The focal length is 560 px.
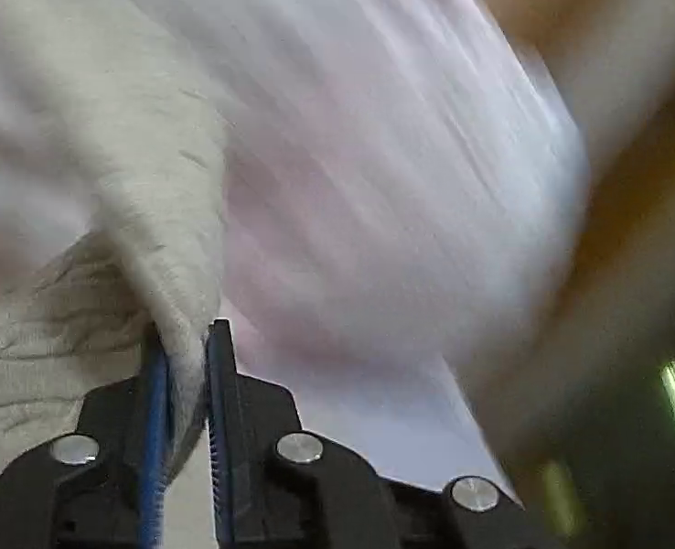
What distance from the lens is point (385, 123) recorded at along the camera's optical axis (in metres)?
0.378

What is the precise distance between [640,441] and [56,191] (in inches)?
85.91

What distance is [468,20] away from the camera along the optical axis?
40.6 cm

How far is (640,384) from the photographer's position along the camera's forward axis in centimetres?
193.3

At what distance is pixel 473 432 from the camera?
0.742 m

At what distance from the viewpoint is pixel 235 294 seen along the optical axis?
40.1 centimetres

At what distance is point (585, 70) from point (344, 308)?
22.73 inches

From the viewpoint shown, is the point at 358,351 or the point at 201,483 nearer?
the point at 201,483

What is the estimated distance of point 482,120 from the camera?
0.437 metres

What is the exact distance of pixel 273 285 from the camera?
1.343 ft

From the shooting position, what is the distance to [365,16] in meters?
0.332

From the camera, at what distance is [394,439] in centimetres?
54.4

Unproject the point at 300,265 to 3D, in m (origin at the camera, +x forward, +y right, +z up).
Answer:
(0.408, -0.027, 0.006)

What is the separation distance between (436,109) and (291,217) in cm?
13.7

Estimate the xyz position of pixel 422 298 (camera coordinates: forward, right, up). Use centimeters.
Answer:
(50.0, 7.6, -2.2)

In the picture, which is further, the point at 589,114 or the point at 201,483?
the point at 589,114

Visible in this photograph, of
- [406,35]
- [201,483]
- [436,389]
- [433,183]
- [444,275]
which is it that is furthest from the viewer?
[436,389]

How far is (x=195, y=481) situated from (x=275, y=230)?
17.4 centimetres

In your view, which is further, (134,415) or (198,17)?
(198,17)

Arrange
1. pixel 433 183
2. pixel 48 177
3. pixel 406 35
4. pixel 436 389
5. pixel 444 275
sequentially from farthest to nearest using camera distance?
pixel 436 389
pixel 444 275
pixel 433 183
pixel 406 35
pixel 48 177

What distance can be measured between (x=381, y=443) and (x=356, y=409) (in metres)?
0.041

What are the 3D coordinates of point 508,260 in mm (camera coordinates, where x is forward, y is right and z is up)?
(543, 170, 10)

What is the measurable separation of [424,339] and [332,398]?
5.06 inches
